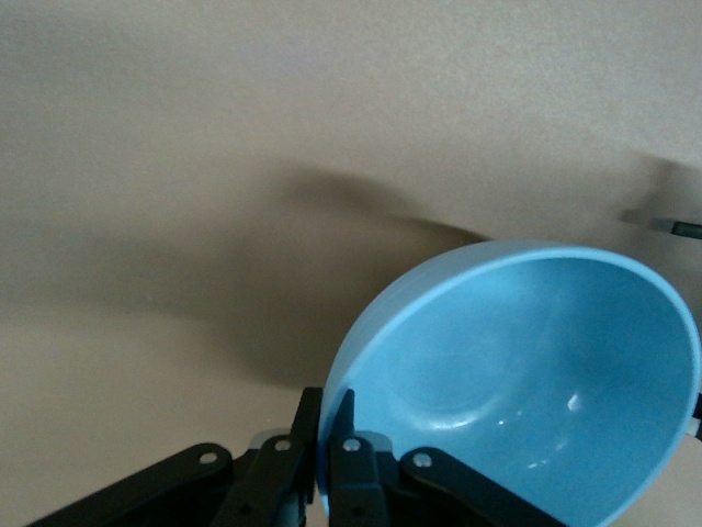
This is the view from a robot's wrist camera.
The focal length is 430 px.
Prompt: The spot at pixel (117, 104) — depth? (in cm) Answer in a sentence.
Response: The spot at pixel (117, 104) lies at roughly 18.5 centimetres from the camera.

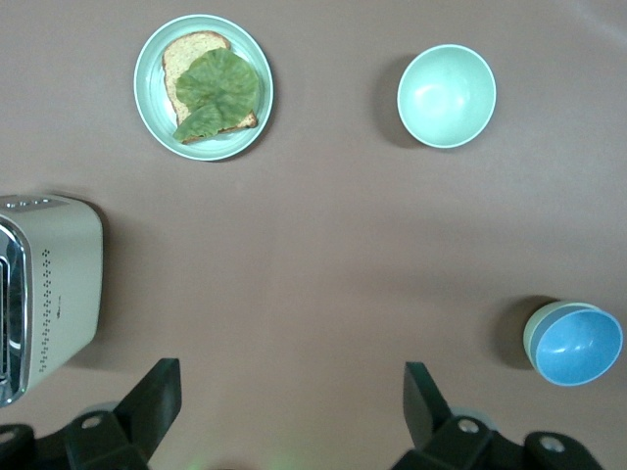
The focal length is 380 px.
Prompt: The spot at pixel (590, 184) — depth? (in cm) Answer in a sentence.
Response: The spot at pixel (590, 184) lies at roughly 59.3 centimetres from the camera.

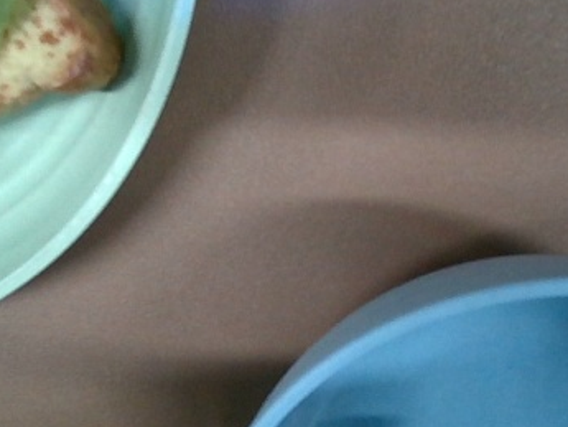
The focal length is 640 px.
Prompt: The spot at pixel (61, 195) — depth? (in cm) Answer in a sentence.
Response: The spot at pixel (61, 195) lies at roughly 14.0 centimetres from the camera.

